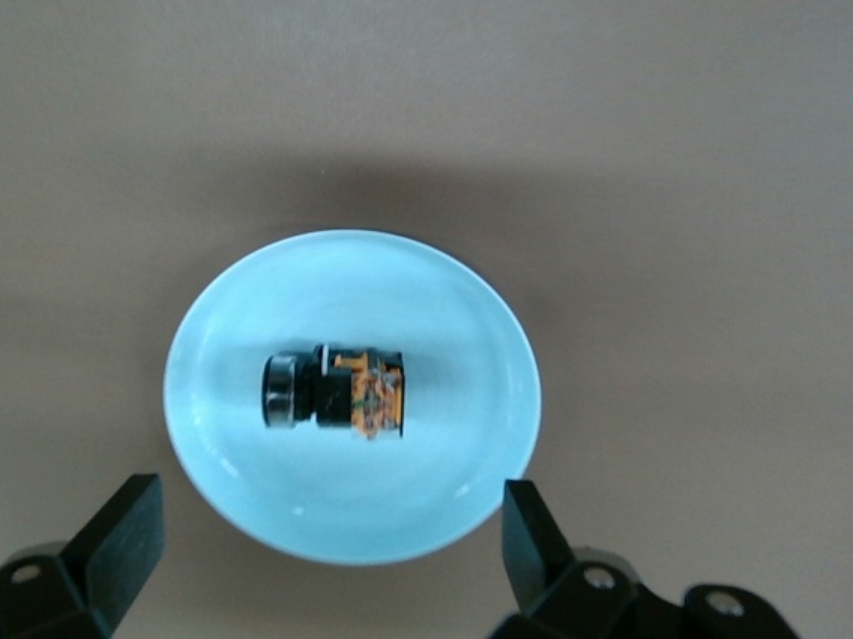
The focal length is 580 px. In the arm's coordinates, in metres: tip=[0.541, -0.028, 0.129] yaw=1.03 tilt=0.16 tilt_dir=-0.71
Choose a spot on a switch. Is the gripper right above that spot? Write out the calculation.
Switch: pixel (338, 392)
Where the gripper would land: (358, 329)
Error right in the image ~ -0.008 m
Error up in the image ~ -0.021 m
Image right, in the arm's axes = (cos(yaw), sin(yaw)) = (cos(1.03), sin(1.03)) = (0.515, 0.857)
Image up, in the arm's axes = (-sin(yaw), cos(yaw)) = (-0.857, 0.515)
Move = error right * image right + error up * image up = -0.008 * (0.515, 0.857) + (-0.021) * (-0.857, 0.515) = (0.014, -0.018) m
Goal = tip + move = (0.541, -0.028) + (0.014, -0.018) = (0.555, -0.046) m
Length of the move = sqrt(0.014**2 + (-0.018)**2) = 0.023 m
Lined up (within 0.02 m)? 0.023 >= 0.02, so no
